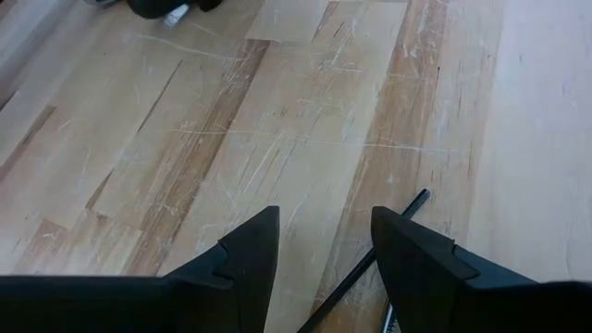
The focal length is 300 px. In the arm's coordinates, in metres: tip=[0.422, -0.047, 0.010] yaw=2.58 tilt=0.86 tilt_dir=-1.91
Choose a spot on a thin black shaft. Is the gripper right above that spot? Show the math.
Thin black shaft: at (368, 259)
Spot straight below the gripper: (331, 230)
Offset right in the picture ≈ 0.013 m
Offset up in the picture ≈ -0.012 m
Picture right, in the arm's axes = (cos(yaw), sin(yaw)) = (cos(2.58), sin(2.58)) = (-0.846, 0.533)
Picture up, in the arm's axes = (-sin(yaw), cos(yaw)) = (-0.533, -0.846)
Move = offset right * picture right + offset up * picture up = 0.013 * (-0.846, 0.533) + (-0.012) * (-0.533, -0.846) = (-0.005, 0.017) m
Goal = tip + move = (0.422, -0.047) + (-0.005, 0.017) = (0.417, -0.030) m
Distance to move = sqrt((-0.005)^2 + 0.017^2) = 0.018 m
Lined up (within 0.02 m)? 0.018 < 0.02, so yes
